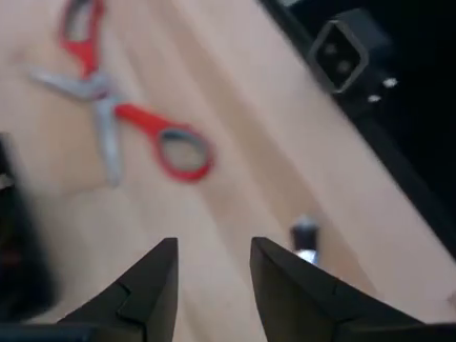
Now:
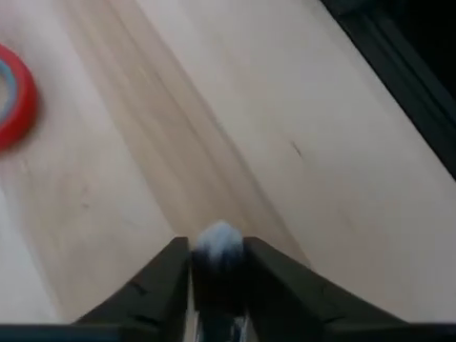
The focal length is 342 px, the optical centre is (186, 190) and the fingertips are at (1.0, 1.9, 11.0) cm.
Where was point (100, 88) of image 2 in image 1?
[238, 153]
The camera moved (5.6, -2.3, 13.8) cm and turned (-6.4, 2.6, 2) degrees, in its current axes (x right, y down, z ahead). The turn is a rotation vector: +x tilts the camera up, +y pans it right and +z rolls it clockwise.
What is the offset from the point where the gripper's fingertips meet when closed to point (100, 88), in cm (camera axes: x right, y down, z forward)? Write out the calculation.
Match in image 1: (238, 153)
Lens distortion: small
With the camera's turn undone = (238, 153) rotated by (6.4, -2.6, -2) degrees = (221, 112)
Disparity in x = 221 - 100 = 121 px
Pixels from centre = 221 - 186 = 35 px
Depth = (focal length × move right - pixels from centre × move ahead) / disparity = (342 × 5.6 - 35 × 13.8) / 121 = (1915.2 - 483) / 121 = 1432.2 / 121 = 11.8 cm
Right of the camera = (x - centre x) × depth / focal length = (100 - 186) × 11.8 / 342 = -3.0 cm
Down from the camera = (y - centre y) × depth / focal length = (88 - 190) × 11.8 / 342 = -3.5 cm
Offset = (right, down, depth) - fingertips = (-3.0, -3.5, 11.8) - (1.0, 1.9, 11.0) = (-4.0, -5.4, 0.8) cm
If I closed now, would that point be between the fingertips? no
